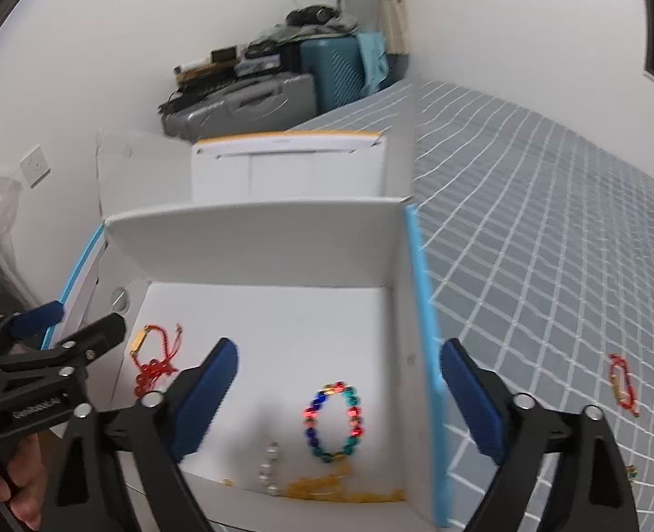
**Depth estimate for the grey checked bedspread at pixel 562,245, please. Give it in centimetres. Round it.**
35 centimetres

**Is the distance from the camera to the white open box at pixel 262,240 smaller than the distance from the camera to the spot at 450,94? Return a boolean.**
True

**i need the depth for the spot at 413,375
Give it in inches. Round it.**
7 inches

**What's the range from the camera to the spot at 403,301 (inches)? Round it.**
9 inches

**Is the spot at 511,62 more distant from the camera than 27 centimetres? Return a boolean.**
True

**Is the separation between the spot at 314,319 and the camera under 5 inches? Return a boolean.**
False

